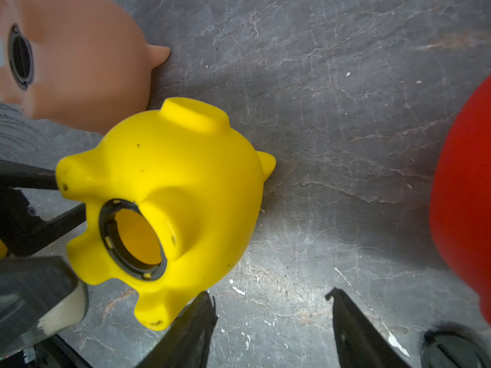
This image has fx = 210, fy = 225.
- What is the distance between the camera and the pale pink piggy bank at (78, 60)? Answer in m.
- about 0.16 meters
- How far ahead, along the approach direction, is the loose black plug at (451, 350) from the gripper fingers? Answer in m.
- about 0.01 meters
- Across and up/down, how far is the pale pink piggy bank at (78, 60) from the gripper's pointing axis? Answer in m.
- left: 0.15 meters, up: 0.10 meters
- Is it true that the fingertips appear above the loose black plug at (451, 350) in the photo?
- yes
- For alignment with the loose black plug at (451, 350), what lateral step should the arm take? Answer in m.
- right: 0.11 meters
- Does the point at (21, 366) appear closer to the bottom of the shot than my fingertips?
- yes
